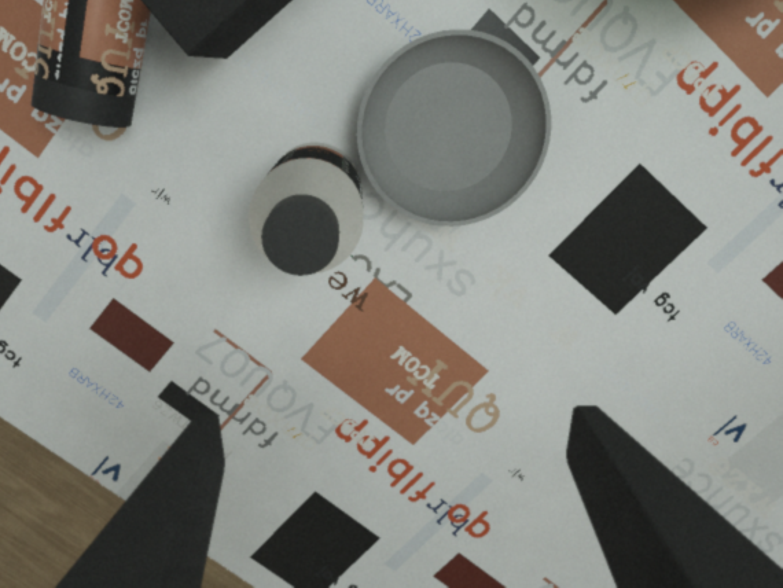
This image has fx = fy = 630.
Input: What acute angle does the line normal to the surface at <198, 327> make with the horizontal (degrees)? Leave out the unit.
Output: 90
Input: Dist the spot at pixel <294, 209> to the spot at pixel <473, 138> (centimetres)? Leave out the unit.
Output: 13
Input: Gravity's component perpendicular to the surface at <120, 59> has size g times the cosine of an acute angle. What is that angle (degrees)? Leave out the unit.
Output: 54
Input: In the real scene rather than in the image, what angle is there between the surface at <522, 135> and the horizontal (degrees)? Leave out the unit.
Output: 47
